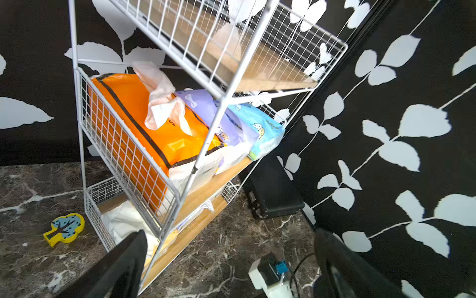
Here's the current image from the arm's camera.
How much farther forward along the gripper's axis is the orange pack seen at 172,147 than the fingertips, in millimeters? around 83 mm
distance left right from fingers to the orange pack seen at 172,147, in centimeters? left 6 cm
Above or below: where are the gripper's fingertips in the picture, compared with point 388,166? below
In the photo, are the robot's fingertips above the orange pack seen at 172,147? no
